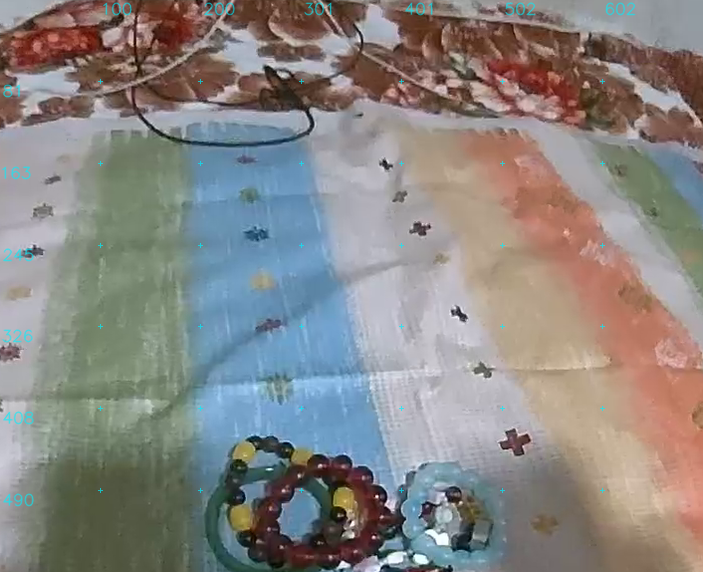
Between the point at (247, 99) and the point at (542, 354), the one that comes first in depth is the point at (542, 354).
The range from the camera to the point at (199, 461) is 33.8cm.
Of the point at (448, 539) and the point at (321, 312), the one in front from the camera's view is the point at (448, 539).
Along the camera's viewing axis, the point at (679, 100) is 92.2cm out.
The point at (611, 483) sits 36.0cm from the camera.
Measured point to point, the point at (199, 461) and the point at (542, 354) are 25.9cm apart.
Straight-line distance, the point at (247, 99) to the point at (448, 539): 58.9cm.
